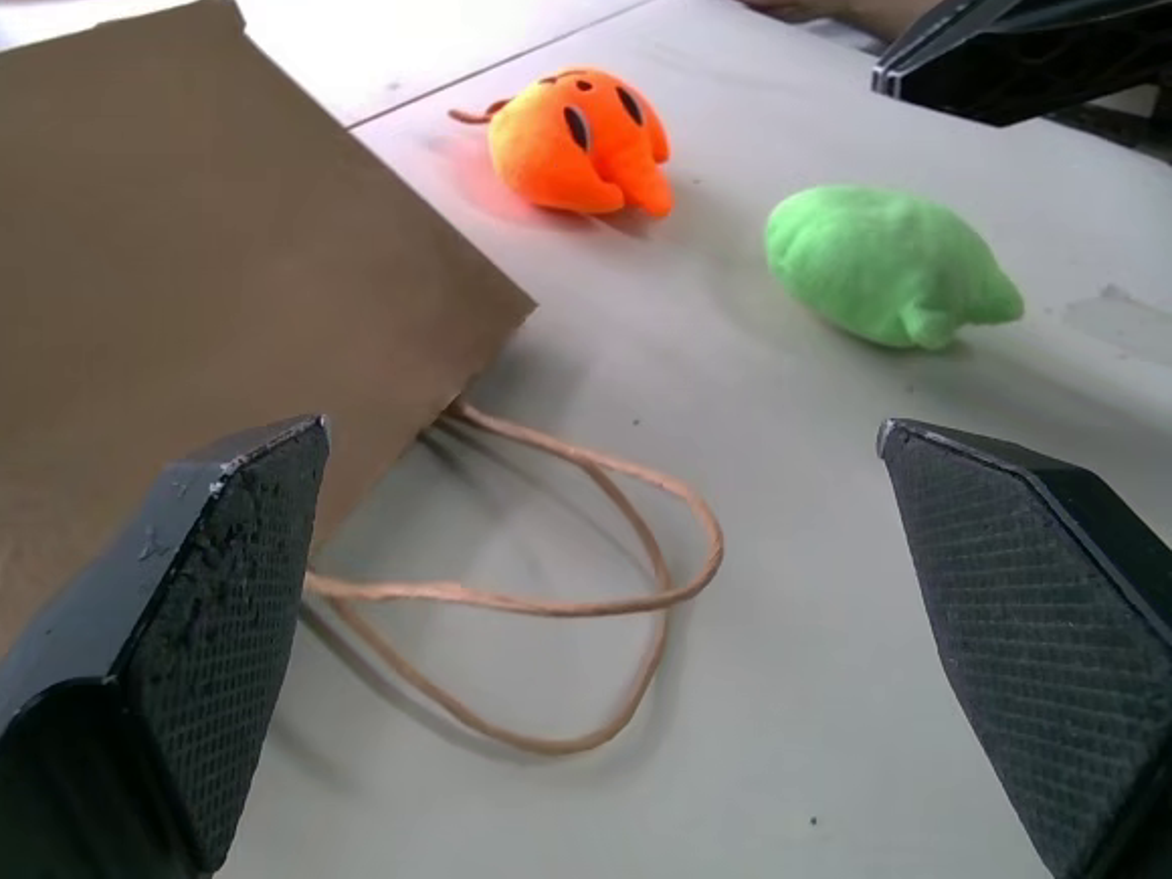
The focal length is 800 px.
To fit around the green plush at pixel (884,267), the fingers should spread 6 cm.
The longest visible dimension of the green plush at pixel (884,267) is 11 cm.
